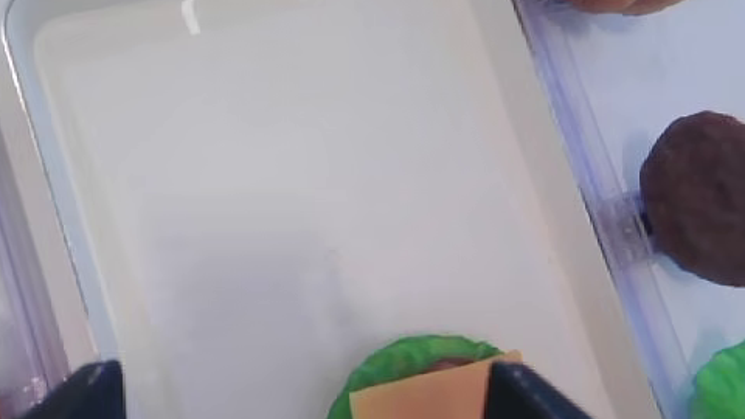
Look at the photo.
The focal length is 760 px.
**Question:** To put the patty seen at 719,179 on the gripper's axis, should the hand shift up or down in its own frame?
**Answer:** Go down.

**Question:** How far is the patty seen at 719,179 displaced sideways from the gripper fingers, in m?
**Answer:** Just about 0.200 m right.

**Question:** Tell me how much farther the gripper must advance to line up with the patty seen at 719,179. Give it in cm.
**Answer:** I'd say 24.2 cm.

